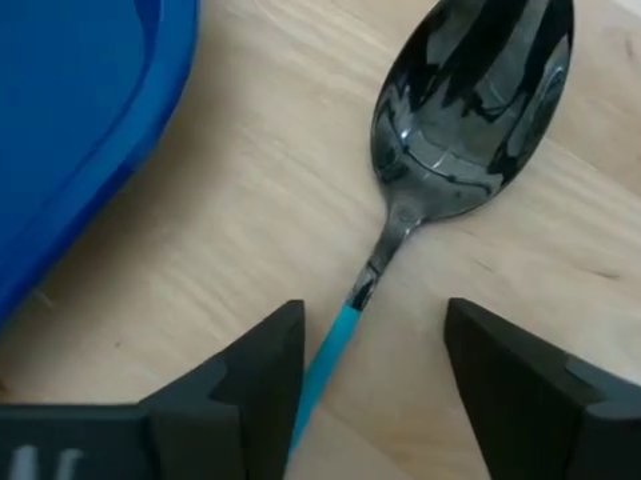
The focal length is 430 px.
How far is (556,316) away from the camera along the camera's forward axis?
0.099 m

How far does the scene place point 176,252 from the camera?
110 mm

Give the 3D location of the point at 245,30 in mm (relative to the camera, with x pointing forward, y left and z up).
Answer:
(119, 21, 58)

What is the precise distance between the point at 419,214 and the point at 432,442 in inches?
2.06

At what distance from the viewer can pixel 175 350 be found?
0.106 metres

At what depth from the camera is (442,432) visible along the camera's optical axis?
0.097 metres

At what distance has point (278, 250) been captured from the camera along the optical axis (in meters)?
0.108

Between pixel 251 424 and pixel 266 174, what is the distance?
6.7 centimetres

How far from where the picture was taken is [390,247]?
0.100m

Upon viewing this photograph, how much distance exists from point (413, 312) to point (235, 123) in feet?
0.218

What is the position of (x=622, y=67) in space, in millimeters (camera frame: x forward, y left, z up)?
(107, -77, 44)

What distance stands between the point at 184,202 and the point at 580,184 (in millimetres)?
99

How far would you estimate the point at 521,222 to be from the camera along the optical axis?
0.338 ft

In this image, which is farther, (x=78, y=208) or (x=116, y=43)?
(x=116, y=43)

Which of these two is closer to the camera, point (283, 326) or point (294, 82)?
point (283, 326)

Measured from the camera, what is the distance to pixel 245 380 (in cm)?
6.5

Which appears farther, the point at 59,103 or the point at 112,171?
the point at 59,103
